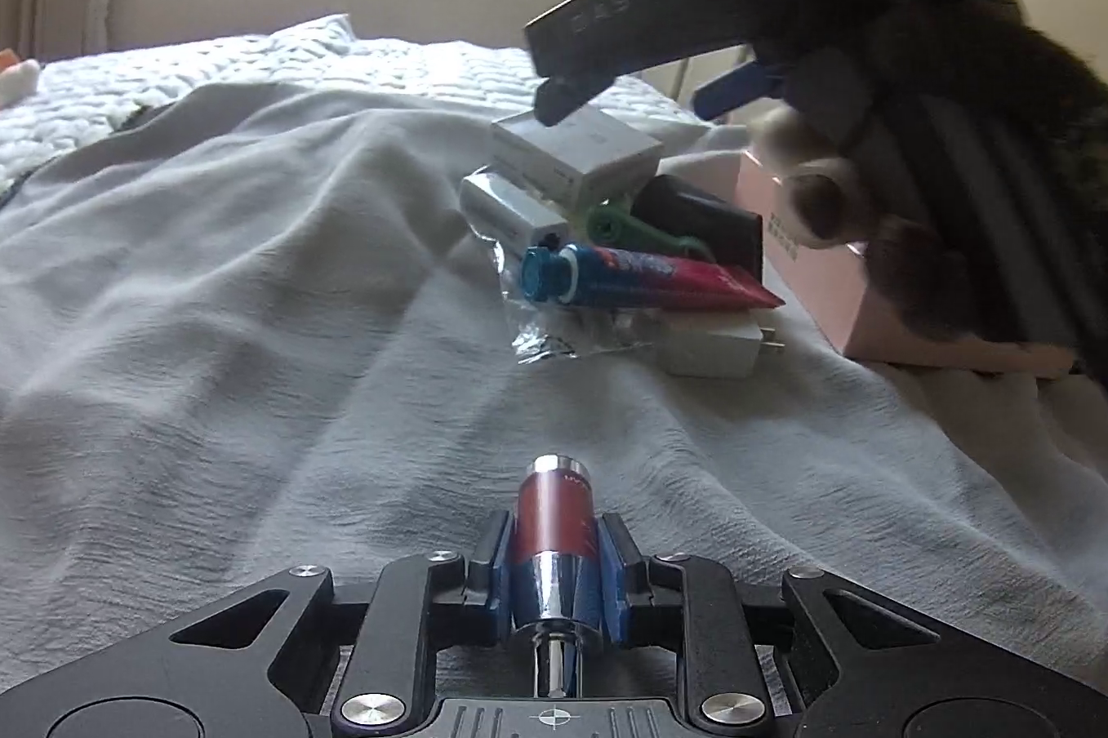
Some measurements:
<question>Would the toothpaste tube at (633, 277) make it through a 0.012 m-wide passage? Reply YES or NO.</question>
<answer>NO</answer>
<question>Tell which is farther away: the toothpaste tube at (633, 277) or the red lipstick tube at (555, 524).</question>
<answer>Of the toothpaste tube at (633, 277) and the red lipstick tube at (555, 524), the one sitting further away is the toothpaste tube.</answer>
<question>Depth estimate for the pink box, please. Give it in metres.</question>
<answer>The pink box has a depth from the camera of 0.266 m.</answer>
<question>Given the white charger and the grey blanket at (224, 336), return the one farther from the camera.</question>
<answer>Of the white charger and the grey blanket, the one farther from the camera is the white charger.</answer>
<question>Quick check: how far is the toothpaste tube at (633, 277) from the grey blanket, in metres?</question>
<answer>Straight-line distance, the toothpaste tube at (633, 277) to the grey blanket: 0.152 m.</answer>
